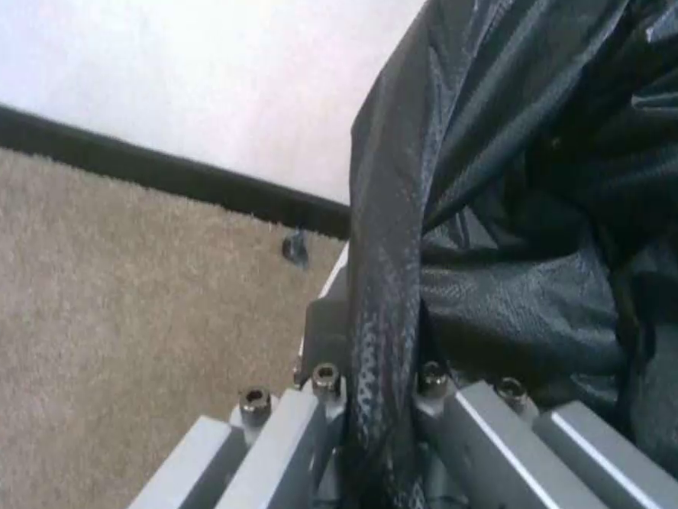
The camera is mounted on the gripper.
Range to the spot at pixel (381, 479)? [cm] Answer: about 9.2 cm
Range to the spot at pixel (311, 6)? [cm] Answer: about 37.0 cm
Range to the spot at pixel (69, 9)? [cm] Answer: about 37.3 cm
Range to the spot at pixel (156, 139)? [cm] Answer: about 47.9 cm
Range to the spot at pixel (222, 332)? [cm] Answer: about 47.0 cm
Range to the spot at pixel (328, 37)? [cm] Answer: about 39.1 cm
